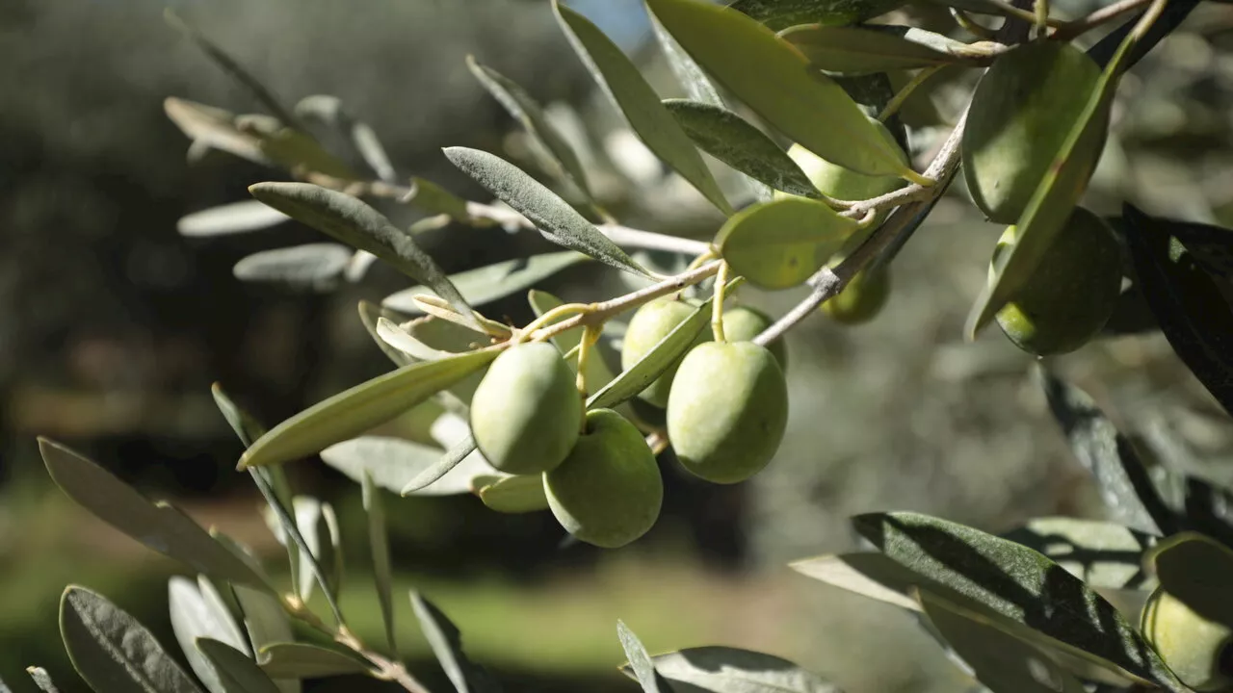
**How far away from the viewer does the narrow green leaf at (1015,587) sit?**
Roughly 19.7 cm from the viewpoint.

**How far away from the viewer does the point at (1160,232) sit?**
Roughly 19.7 cm from the viewpoint.

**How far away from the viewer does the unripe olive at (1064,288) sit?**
Roughly 18.0 cm from the viewpoint.

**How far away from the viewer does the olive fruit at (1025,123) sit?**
Roughly 16.1 cm from the viewpoint.

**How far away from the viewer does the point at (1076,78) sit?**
Roughly 16.2 cm from the viewpoint.

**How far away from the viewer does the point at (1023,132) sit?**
Roughly 16.1 cm from the viewpoint.

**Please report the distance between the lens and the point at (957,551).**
Somewhere near 19.6 cm.

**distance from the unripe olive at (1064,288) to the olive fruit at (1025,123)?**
I'd say 2.9 cm.

